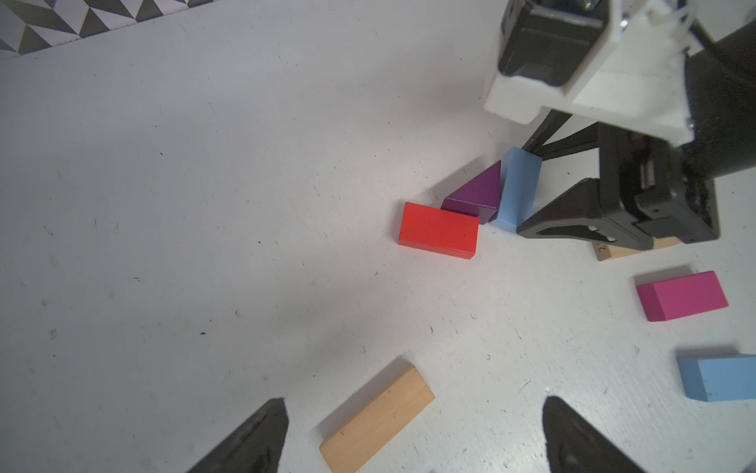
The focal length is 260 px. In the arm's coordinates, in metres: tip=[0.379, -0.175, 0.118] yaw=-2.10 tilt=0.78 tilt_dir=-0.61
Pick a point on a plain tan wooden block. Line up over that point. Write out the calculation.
Plain tan wooden block: pixel (350, 447)
Spot straight below the gripper: (383, 368)
Offset right in the picture ≈ -0.021 m
Offset up in the picture ≈ -0.041 m
Picture right, in the arm's axes = (cos(yaw), sin(yaw)) = (cos(-2.10), sin(-2.10)) = (-0.505, -0.863)
Picture up, in the arm's axes = (-sin(yaw), cos(yaw)) = (0.863, -0.505)
Move = offset right · picture right + offset up · picture up = -0.021 · (-0.505, -0.863) + (-0.041) · (0.863, -0.505) = (-0.025, 0.039) m
Target = tip + move = (0.379, -0.175) + (-0.025, 0.039) = (0.354, -0.136) m
Length of the move = √((-0.025)² + 0.039²) = 0.046 m
Lined up already (within 0.02 m)? 0.046 ≥ 0.02, so no
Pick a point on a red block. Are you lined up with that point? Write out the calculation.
Red block: pixel (437, 230)
Spot straight below the gripper: (383, 368)
Offset right in the picture ≈ 0.040 m
Offset up in the picture ≈ 0.092 m
Picture right, in the arm's axes = (cos(yaw), sin(yaw)) = (cos(-2.10), sin(-2.10)) = (-0.505, -0.863)
Picture up, in the arm's axes = (-sin(yaw), cos(yaw)) = (0.863, -0.505)
Move = offset right · picture right + offset up · picture up = 0.040 · (-0.505, -0.863) + 0.092 · (0.863, -0.505) = (0.059, -0.081) m
Target = tip + move = (0.379, -0.175) + (0.059, -0.081) = (0.438, -0.256) m
Length of the move = √(0.059² + (-0.081)²) = 0.100 m
Lined up (within 0.02 m)? 0.100 ≥ 0.02, so no
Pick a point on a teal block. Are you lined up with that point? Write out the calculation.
Teal block: pixel (523, 170)
Spot straight below the gripper: (383, 368)
Offset right in the picture ≈ 0.112 m
Offset up in the picture ≈ 0.140 m
Picture right, in the arm's axes = (cos(yaw), sin(yaw)) = (cos(-2.10), sin(-2.10)) = (-0.505, -0.863)
Picture up, in the arm's axes = (-sin(yaw), cos(yaw)) = (0.863, -0.505)
Move = offset right · picture right + offset up · picture up = 0.112 · (-0.505, -0.863) + 0.140 · (0.863, -0.505) = (0.064, -0.167) m
Target = tip + move = (0.379, -0.175) + (0.064, -0.167) = (0.443, -0.342) m
Length of the move = √(0.064² + (-0.167)²) = 0.179 m
Lined up (within 0.02 m)? 0.179 ≥ 0.02, so no
